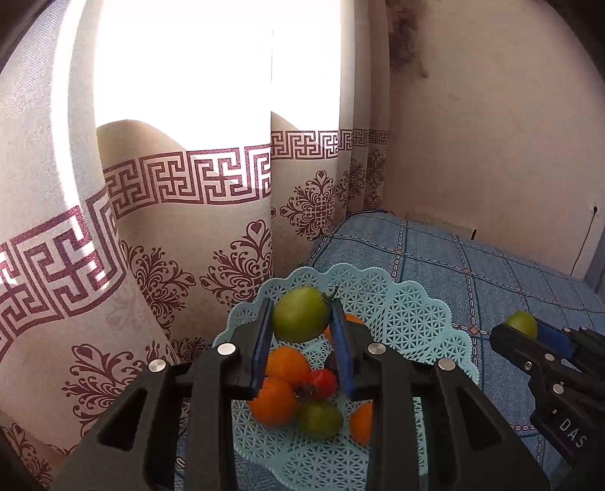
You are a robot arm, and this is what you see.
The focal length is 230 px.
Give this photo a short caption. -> Gripper holding a green fruit over a basket
distance from camera to the curtain at [170, 227]? Write numbers in words. -> Two hundred eleven millimetres.
How far from the camera would you say the green tomato at [301, 319] is? Write numbers in words. -> One hundred six millimetres.
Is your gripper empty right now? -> No, it isn't.
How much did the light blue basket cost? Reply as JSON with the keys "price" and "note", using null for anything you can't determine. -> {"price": null, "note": "The photo doesn't show what the basket cost."}
